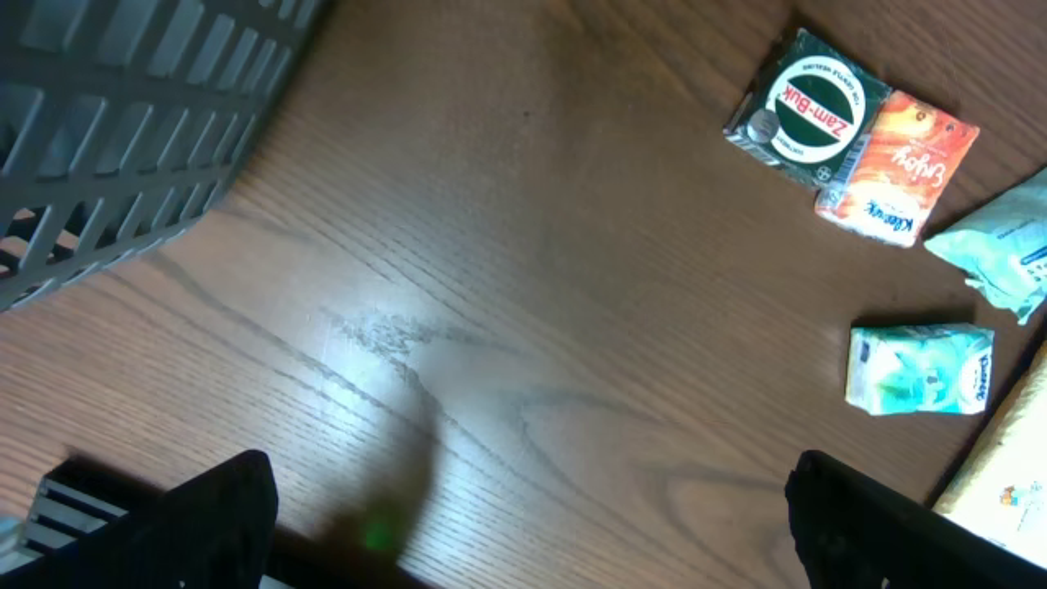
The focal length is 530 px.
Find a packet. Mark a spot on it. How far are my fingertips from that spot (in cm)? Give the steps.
Where the fingertips would meet: pixel (522, 483), depth ≈ 9.5 cm
Packet: pixel (921, 365), depth ≈ 31.8 cm
Ahead = object depth − fingertip depth = 31.8 − 9.5 = 22.3 cm
Right of the fingertips ≈ 23.9 cm
Down from the fingertips ≈ 0.9 cm
Total distance = √(ahead² + right² + down²) = √(22.3² + 23.9² + 0.9²) = 32.7 cm
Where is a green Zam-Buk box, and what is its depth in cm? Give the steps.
Pixel: (805, 115)
Edges: (758, 79), (861, 148)
Span in the image = √((861 − 758)² + (148 − 79)²) = 124 px
Actual span ≈ 7.0 cm
Distance from the camera = focal length × actual span ÷ span in the image = 530 × 7.0 ÷ 124 = 29.9 cm
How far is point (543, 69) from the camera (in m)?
0.30
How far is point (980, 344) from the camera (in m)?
0.32
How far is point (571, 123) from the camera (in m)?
0.31
